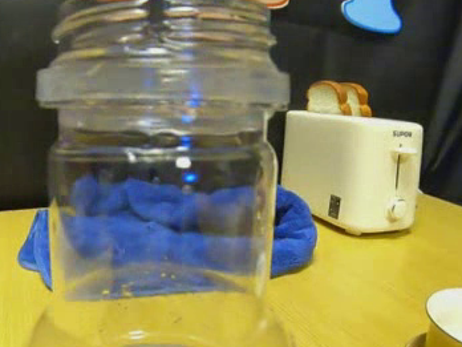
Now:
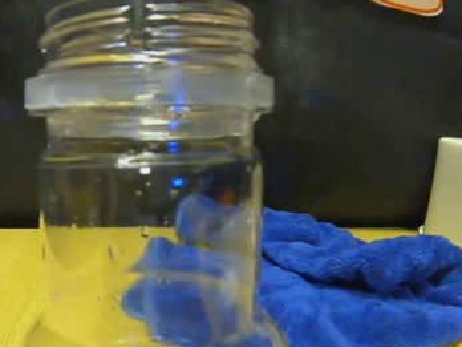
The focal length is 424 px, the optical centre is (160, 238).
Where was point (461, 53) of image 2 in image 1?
[307, 38]
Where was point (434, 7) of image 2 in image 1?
[281, 0]
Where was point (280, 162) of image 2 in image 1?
hidden
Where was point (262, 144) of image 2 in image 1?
hidden
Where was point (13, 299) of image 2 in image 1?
out of view
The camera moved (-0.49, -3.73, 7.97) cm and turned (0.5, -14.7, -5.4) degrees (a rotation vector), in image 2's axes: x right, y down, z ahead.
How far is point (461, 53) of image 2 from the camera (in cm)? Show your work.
In image 1: (307, 38)
Lens distortion: too large to triangulate
Estimated depth ≈ 41.4 cm
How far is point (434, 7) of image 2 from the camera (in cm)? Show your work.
In image 1: (281, 0)
Lens distortion: too large to triangulate
Estimated depth ≈ 38.1 cm
